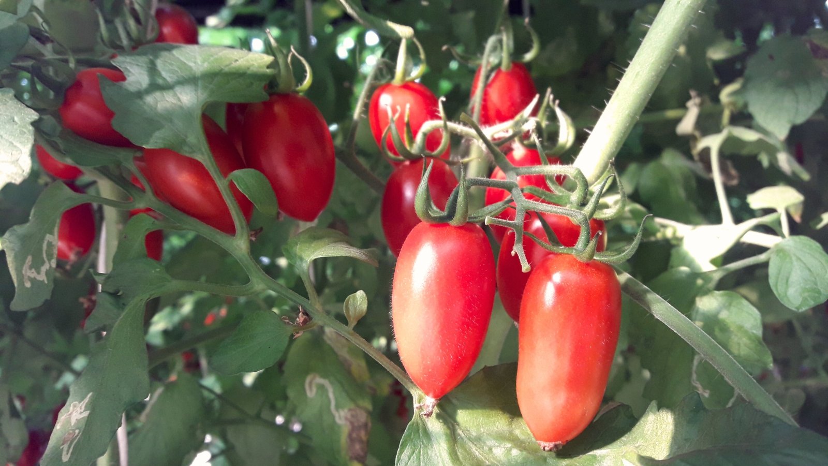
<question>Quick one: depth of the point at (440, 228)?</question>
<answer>0.20 m</answer>
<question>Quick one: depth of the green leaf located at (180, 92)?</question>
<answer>0.22 m</answer>
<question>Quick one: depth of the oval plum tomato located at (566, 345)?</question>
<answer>0.19 m</answer>
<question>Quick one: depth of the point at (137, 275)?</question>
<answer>0.21 m</answer>
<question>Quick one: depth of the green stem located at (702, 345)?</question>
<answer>0.21 m</answer>
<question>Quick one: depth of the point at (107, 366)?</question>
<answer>0.20 m</answer>
